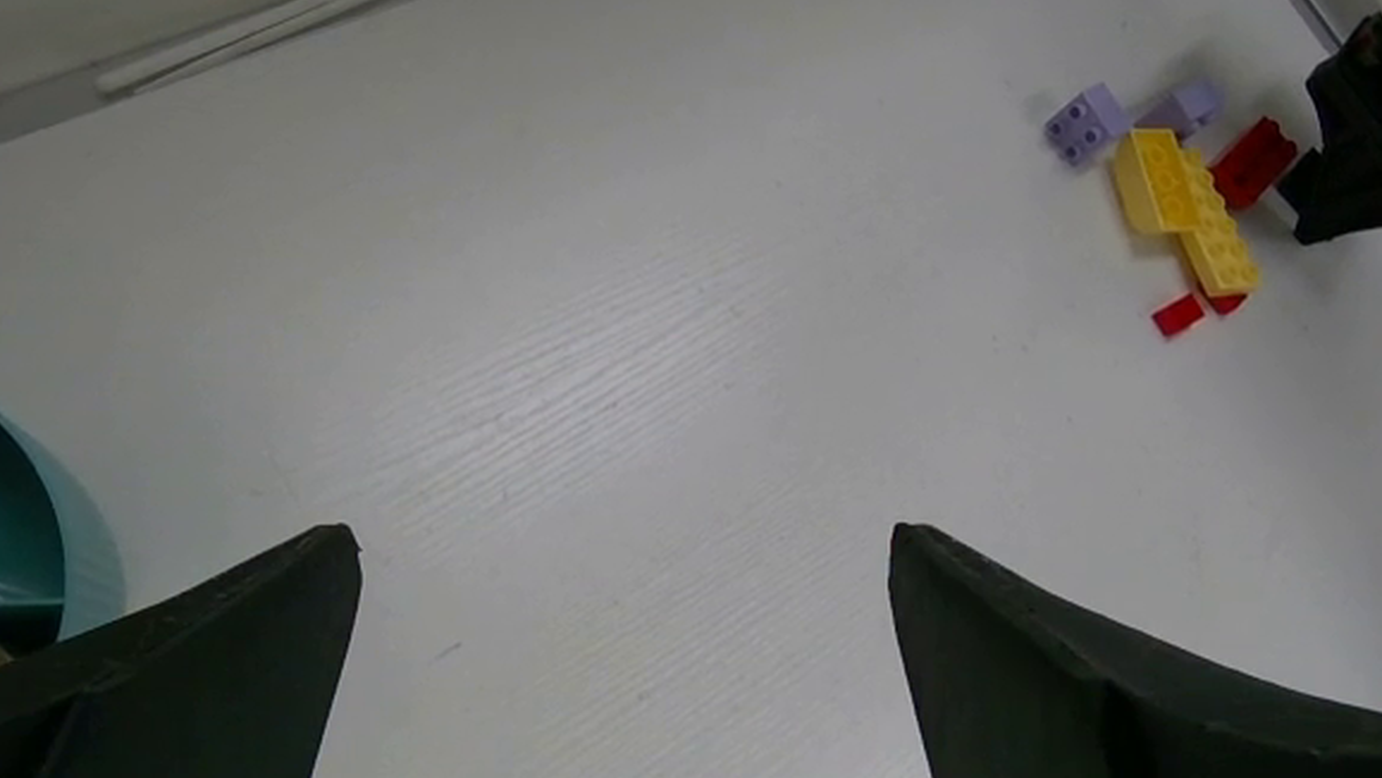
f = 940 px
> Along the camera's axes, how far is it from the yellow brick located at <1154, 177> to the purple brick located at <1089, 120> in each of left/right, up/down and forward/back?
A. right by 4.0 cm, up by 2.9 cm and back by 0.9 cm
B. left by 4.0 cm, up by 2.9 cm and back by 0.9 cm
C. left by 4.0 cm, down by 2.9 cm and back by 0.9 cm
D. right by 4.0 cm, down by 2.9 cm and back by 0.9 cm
B.
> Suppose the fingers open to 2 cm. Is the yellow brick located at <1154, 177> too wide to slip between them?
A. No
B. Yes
B.
